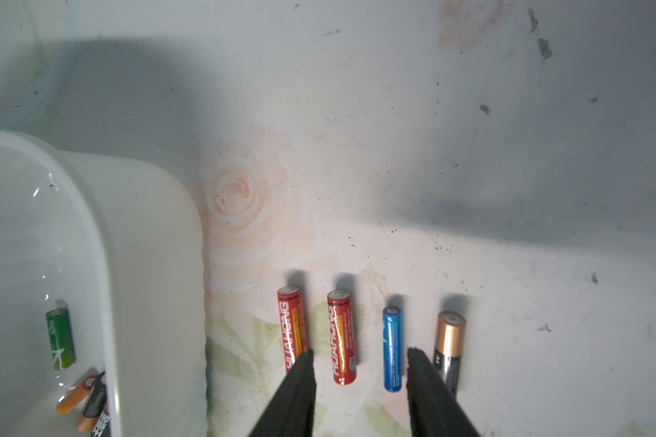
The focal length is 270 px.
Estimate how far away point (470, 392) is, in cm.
14.9
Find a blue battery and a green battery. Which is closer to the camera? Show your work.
Blue battery: at (391, 314), depth ≈ 14.3 cm
Green battery: at (59, 324), depth ≈ 19.8 cm
Depths: 14.3 < 19.8
Closer to the camera: blue battery
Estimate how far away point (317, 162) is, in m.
0.147
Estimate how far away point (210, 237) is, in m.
0.169
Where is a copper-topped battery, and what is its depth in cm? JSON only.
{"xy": [451, 324], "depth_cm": 13.4}
